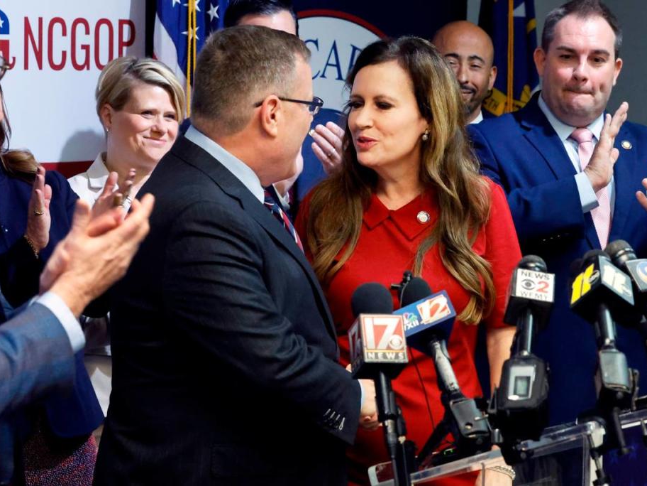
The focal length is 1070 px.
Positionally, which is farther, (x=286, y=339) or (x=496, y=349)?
(x=496, y=349)

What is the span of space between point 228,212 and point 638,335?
180 centimetres

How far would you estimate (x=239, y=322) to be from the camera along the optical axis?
221cm

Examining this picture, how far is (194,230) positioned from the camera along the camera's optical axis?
2250mm

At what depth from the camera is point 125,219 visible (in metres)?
2.06

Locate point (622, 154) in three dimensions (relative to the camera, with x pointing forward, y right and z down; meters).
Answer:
(3.69, 1.03, -0.30)

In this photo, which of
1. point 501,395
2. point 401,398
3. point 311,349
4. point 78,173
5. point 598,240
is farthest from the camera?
point 78,173

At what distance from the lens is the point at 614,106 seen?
628 centimetres

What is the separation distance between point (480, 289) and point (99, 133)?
7.01 ft

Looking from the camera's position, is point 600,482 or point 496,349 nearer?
point 600,482

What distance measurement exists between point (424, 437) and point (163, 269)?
945mm

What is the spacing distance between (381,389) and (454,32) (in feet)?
11.0

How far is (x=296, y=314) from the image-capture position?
2.40 m

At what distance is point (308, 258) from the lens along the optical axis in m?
3.04

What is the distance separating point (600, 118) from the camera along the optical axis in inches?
149

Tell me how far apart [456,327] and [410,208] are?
0.38 metres

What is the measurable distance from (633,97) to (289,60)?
416 cm

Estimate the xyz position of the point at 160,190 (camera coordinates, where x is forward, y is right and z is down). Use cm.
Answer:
(235, -36, -11)

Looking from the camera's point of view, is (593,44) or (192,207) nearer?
(192,207)

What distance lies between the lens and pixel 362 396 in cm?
246

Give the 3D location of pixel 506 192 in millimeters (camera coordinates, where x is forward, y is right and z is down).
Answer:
(3582, 610, -169)

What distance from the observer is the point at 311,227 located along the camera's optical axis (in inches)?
121

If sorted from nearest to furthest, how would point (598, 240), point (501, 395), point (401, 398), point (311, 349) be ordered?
point (501, 395) < point (311, 349) < point (401, 398) < point (598, 240)
